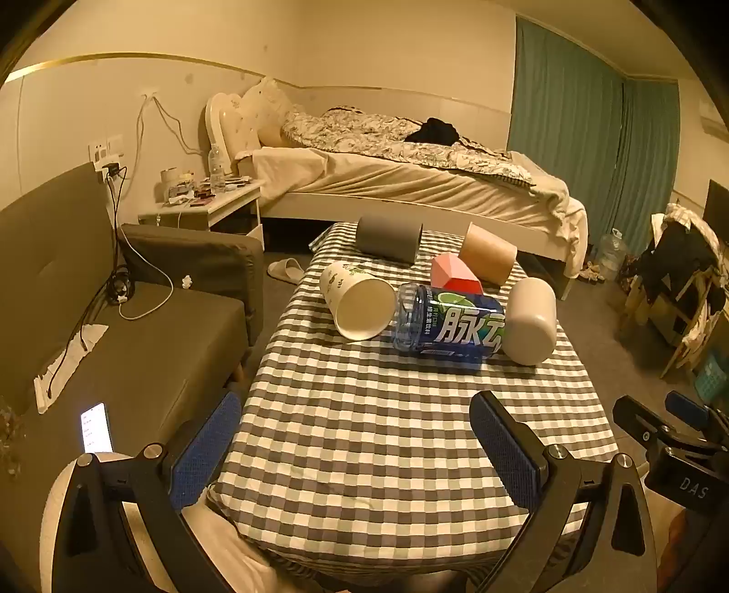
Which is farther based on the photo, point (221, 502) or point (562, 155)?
point (562, 155)

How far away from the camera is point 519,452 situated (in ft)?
0.22

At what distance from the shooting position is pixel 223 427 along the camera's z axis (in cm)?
9.2

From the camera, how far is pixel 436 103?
2.02 m

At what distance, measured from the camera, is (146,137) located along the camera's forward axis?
737 millimetres

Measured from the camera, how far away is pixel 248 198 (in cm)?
111.0

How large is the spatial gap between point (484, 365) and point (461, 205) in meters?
1.16

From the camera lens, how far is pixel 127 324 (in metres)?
0.57

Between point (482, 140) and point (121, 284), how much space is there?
9.725 ft

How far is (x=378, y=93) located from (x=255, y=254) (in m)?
2.41

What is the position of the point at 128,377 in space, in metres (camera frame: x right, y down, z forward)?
(-0.484, 0.138, 0.445)

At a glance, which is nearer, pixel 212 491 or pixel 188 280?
pixel 212 491

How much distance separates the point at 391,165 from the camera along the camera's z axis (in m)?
1.18

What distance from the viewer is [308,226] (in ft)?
5.35

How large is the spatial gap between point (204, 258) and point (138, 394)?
40.2 centimetres

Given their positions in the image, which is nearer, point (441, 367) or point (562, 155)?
point (441, 367)

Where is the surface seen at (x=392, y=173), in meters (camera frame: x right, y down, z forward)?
(0.181, -0.647, 1.186)

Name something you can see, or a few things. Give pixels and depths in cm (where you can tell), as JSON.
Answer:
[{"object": "tan cup", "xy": [487, 253], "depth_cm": 38.3}, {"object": "cream cup", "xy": [530, 321], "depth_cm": 25.3}, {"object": "pink cup", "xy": [455, 274], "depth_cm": 31.3}, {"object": "blue labelled plastic cup", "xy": [448, 323], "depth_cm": 25.3}, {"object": "lit phone", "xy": [96, 426]}, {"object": "white paper cup", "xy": [356, 300], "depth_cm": 28.3}]
